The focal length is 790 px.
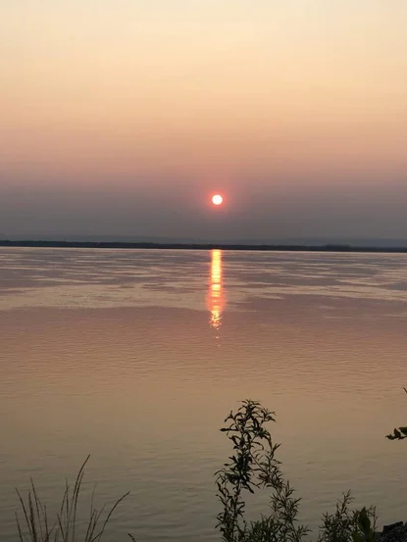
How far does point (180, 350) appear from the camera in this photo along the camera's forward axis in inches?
1211

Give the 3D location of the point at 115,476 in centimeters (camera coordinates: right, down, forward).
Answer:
(-156, 364, 1403)

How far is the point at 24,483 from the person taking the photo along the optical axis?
13.6 m

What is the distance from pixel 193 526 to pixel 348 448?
16.5 ft

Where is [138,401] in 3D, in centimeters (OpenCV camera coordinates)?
(-164, 332, 2016)

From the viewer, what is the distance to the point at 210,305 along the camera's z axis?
5353 cm

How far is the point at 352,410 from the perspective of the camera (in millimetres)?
19544

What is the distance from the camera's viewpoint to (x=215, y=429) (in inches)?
677

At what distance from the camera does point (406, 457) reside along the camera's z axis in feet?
51.5

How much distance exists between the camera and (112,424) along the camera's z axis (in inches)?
694

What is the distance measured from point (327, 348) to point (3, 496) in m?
20.1

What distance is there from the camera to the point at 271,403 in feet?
65.8

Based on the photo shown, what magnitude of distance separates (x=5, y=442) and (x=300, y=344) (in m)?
18.1

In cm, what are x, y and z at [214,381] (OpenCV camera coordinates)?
(32, 326, 2327)

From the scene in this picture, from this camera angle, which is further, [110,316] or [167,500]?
[110,316]

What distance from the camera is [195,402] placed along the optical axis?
20.2 metres

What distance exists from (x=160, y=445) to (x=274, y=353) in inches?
559

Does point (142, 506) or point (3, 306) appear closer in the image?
point (142, 506)

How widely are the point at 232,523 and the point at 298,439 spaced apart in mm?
8375

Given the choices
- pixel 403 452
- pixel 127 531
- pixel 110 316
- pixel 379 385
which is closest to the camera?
pixel 127 531

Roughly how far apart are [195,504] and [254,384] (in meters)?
9.94

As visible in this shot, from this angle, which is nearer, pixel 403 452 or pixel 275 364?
pixel 403 452

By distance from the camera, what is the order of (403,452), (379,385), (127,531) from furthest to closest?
(379,385) > (403,452) > (127,531)
